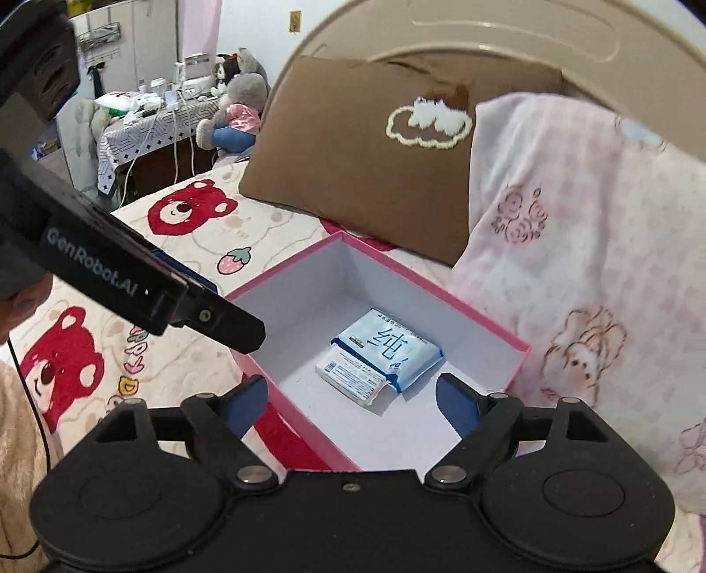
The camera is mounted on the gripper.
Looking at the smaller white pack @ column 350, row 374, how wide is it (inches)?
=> It's about 1.7 in across.
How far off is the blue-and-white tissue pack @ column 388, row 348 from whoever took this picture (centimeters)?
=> The depth is 40.7 cm.
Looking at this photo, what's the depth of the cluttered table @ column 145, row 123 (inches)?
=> Depth: 37.1 in.
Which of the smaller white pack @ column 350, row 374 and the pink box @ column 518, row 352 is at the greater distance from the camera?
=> The smaller white pack, by depth.
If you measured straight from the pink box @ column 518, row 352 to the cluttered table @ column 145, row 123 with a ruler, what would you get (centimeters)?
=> 138.3 cm or so.
